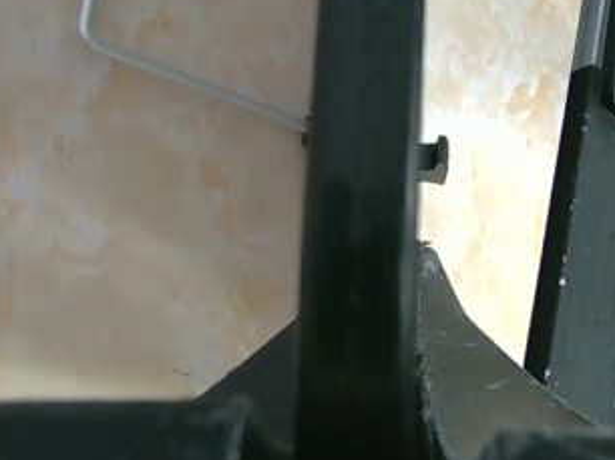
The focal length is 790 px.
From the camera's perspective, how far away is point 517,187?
43.0 cm

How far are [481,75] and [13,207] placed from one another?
0.858ft

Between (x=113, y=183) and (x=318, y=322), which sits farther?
(x=113, y=183)

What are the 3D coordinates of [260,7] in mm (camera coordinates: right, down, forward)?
(-19, -93, 324)

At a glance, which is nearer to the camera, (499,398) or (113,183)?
(499,398)

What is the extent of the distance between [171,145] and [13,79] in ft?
0.195

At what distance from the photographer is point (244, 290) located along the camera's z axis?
308 mm

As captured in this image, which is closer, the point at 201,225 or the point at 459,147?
the point at 201,225

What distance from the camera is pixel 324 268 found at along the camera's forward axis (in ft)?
0.200

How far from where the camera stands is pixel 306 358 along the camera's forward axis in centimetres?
6.1

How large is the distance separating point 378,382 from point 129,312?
0.741 feet

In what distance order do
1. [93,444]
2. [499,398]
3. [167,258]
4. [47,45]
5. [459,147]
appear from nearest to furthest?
[93,444]
[499,398]
[47,45]
[167,258]
[459,147]

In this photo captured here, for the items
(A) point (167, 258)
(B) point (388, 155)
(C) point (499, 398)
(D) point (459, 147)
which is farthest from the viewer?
(D) point (459, 147)

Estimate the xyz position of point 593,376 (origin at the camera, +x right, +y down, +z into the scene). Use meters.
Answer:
(0.166, 0.085, 0.449)

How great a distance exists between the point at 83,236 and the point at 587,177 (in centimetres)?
31.9

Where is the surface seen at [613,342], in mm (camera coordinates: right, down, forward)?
(186, 68, 467)

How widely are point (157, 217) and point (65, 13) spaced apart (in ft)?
0.254

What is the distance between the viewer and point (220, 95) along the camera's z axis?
30.6 centimetres

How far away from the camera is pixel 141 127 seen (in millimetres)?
286

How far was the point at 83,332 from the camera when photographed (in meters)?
0.266

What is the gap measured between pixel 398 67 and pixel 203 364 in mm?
244

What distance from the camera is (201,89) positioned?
30.1cm

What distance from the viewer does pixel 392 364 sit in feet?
0.203
